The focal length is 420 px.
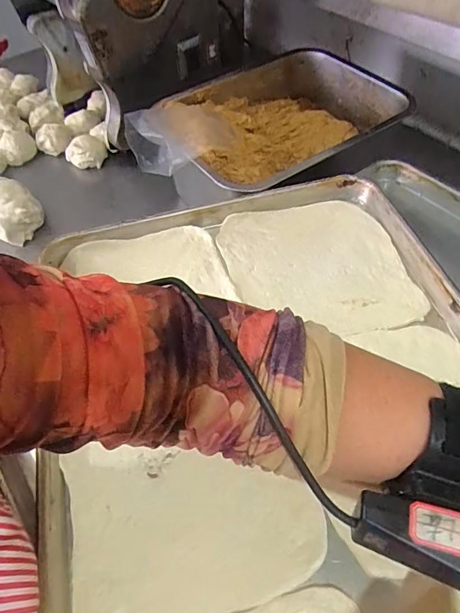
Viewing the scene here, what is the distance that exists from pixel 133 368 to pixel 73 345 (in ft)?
0.10

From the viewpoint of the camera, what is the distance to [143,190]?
2.447 feet

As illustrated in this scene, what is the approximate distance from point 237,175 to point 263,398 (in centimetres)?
41.6

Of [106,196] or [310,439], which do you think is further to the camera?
[106,196]

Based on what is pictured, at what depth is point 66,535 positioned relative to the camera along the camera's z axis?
1.085 feet

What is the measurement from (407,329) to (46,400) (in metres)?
0.35

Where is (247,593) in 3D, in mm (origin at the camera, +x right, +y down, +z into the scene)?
(12, 203, 295)

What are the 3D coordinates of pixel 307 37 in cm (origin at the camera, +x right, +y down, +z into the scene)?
(16.6, -57.5, 89.3)

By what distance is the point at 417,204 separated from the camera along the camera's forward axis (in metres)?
0.58

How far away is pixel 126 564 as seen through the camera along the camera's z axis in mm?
310

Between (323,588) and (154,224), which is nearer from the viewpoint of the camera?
(323,588)

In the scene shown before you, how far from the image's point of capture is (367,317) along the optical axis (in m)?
0.43

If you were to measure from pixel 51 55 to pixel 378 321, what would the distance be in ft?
2.63

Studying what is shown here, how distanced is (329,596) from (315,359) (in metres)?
0.19

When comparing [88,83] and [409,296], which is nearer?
[409,296]

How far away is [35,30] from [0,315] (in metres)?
0.82

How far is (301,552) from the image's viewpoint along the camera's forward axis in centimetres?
30.6

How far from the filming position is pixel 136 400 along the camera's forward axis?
0.21m

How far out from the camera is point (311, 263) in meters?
0.47

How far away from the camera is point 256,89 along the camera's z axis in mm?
731

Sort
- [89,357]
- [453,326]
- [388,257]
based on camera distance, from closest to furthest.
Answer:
[89,357] → [453,326] → [388,257]

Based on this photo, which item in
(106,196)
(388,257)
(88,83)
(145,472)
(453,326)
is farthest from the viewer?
(88,83)

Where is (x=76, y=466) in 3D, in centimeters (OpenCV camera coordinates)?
(-12.9, 13.4, 35.0)
